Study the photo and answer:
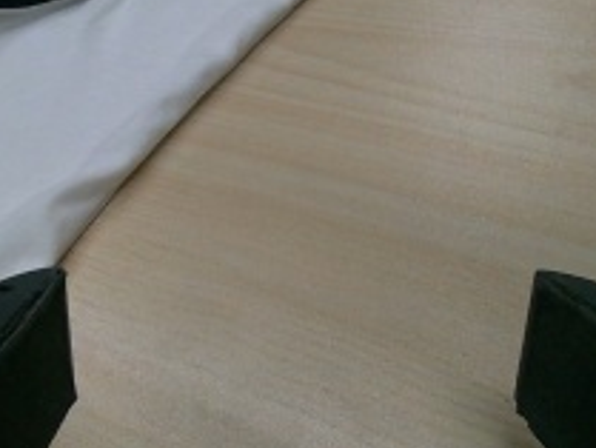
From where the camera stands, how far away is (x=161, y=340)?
0.128 meters

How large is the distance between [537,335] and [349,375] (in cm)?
4.0

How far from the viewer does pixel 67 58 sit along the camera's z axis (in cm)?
19.7

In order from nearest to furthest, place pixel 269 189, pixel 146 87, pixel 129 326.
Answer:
1. pixel 129 326
2. pixel 269 189
3. pixel 146 87

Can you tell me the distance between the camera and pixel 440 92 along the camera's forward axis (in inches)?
6.71

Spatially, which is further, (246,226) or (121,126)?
(121,126)

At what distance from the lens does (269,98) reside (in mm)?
176

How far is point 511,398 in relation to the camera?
0.116m

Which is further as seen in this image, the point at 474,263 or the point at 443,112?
the point at 443,112

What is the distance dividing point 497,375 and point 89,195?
102mm

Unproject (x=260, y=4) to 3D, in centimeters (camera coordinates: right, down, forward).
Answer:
(-1.2, -6.9, 20.0)

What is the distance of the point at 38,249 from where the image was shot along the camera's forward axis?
0.469 feet

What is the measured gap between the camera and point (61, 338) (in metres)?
0.088

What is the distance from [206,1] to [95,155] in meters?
0.076

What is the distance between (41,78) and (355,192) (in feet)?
0.359

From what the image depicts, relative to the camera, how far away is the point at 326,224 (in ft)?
0.476

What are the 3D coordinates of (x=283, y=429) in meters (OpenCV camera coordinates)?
(-0.003, 0.038, 0.114)

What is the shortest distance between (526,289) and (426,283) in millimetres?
20

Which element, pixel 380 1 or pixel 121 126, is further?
pixel 380 1

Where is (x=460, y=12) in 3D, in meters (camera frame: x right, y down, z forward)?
(0.047, -0.062, 0.192)

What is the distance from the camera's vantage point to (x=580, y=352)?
82mm

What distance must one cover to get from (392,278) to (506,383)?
3.1cm

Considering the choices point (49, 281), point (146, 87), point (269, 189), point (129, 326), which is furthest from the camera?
point (146, 87)
